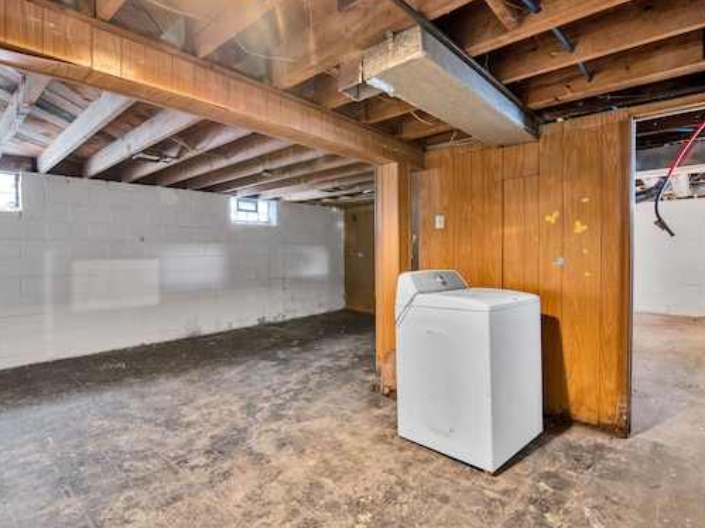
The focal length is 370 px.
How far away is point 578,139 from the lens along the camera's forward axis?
91.1 inches

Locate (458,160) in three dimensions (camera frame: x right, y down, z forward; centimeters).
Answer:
(82, -80, 285)

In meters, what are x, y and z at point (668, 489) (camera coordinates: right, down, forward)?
(1.50, 1.06, 1.72)

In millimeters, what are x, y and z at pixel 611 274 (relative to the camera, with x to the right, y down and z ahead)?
(1561, 64, 2214)

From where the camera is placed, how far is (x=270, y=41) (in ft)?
5.96

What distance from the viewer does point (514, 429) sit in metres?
2.00

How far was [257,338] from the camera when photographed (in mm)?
5034

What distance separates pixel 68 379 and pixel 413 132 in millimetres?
3737

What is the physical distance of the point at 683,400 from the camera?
9.00 feet

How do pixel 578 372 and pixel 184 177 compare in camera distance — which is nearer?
pixel 578 372

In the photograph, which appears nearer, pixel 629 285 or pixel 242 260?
pixel 629 285

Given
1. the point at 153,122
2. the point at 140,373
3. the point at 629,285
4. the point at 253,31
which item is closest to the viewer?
the point at 253,31

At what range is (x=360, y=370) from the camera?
140 inches

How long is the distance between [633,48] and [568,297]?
140 cm

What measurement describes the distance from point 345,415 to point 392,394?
502 mm

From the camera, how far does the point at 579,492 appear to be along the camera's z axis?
1.72m

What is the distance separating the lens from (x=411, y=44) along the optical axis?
1423mm

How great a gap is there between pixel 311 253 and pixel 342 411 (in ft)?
14.2

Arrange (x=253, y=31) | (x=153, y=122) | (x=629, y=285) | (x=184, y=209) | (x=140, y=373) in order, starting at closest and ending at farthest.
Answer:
(x=253, y=31)
(x=629, y=285)
(x=153, y=122)
(x=140, y=373)
(x=184, y=209)

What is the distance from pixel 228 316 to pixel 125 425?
10.1 ft

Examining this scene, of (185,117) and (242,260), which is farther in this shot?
(242,260)

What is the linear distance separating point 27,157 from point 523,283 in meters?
4.89

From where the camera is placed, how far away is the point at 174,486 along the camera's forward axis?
72.6 inches
